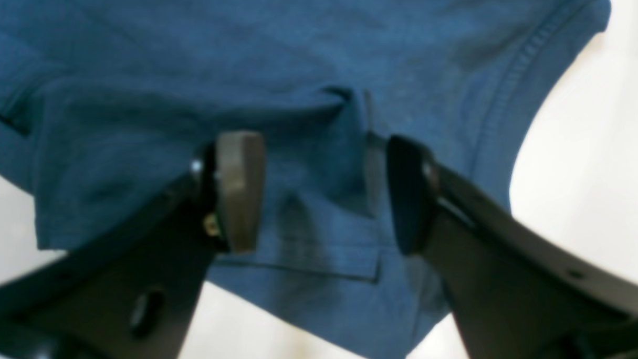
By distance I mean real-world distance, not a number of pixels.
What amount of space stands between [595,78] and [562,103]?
2.7 centimetres

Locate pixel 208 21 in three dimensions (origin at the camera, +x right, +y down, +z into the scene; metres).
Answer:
(-0.063, -0.090, 0.163)

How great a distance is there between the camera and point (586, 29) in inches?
6.62

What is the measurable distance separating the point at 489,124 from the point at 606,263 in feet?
0.39

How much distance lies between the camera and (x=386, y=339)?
15.7 cm

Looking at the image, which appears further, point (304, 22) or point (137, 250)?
point (304, 22)

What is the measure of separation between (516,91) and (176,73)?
19.7 centimetres

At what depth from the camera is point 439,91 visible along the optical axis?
17.1 centimetres

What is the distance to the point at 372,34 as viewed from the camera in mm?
170

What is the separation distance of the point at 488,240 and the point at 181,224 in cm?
7.6

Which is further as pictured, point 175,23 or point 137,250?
point 175,23

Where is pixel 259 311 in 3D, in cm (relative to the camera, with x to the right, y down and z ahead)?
(-3.3, 7.4, 16.2)

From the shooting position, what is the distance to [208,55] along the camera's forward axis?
6.43 inches

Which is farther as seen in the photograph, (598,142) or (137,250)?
(598,142)

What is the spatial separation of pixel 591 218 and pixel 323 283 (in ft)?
0.56

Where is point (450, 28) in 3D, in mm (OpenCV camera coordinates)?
(79, -90, 169)

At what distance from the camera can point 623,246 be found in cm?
17.6

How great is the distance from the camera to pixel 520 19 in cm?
16.9

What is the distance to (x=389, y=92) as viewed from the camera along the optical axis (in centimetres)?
16.8

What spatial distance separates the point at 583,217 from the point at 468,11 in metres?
0.14

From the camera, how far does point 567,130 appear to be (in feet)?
0.56
